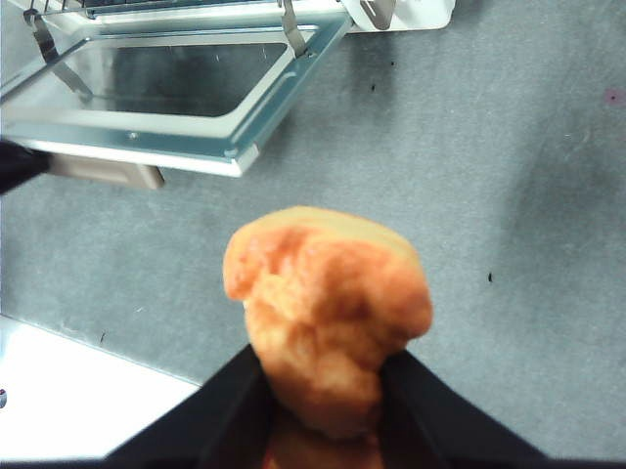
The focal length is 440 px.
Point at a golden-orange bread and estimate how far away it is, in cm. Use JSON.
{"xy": [328, 294], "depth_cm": 8.7}
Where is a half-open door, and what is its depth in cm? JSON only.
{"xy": [197, 137], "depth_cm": 22.8}
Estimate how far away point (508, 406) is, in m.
0.273
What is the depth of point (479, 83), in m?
0.305
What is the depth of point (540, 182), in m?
0.281
